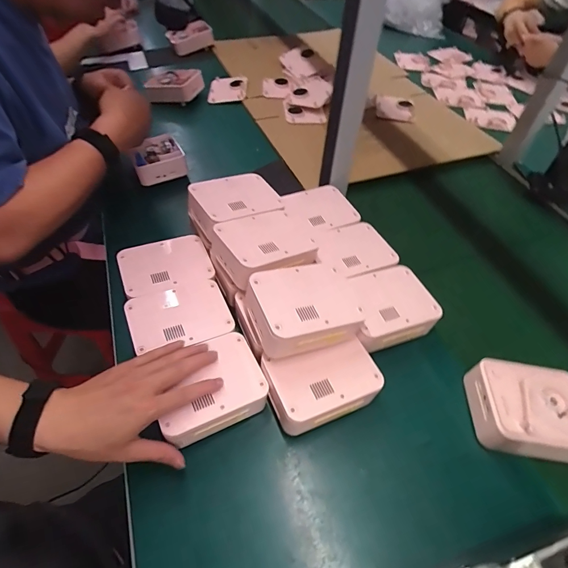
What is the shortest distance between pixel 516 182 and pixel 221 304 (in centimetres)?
68.0

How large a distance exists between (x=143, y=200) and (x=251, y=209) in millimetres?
296

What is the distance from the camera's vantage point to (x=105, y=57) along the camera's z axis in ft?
3.654

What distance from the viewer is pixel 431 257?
2.149 feet

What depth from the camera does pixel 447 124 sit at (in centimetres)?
87.6

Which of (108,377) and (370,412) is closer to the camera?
(108,377)

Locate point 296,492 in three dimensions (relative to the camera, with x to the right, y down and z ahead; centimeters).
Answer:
(1.3, 23.0, 40.3)

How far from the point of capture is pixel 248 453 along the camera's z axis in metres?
0.422

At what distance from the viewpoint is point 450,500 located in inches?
15.81

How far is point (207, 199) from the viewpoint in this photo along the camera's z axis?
1.779ft

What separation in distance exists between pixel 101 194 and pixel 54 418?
46.0 cm

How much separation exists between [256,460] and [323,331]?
167 millimetres

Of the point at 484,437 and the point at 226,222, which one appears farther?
the point at 226,222

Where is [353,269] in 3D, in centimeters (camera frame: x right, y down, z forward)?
(10.0, -2.1, 52.7)

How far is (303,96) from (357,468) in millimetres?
820

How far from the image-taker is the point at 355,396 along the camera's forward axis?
0.419m

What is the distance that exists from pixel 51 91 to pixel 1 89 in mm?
144

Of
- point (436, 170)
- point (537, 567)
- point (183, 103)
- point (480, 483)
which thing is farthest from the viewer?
point (183, 103)

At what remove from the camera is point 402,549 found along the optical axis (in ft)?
1.216

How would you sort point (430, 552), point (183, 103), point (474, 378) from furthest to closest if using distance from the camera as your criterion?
point (183, 103), point (474, 378), point (430, 552)

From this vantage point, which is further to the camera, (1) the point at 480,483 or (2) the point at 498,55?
(2) the point at 498,55

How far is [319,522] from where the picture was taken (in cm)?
38.8

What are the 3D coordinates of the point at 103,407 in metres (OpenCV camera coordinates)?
(-0.174, 0.119, 0.352)
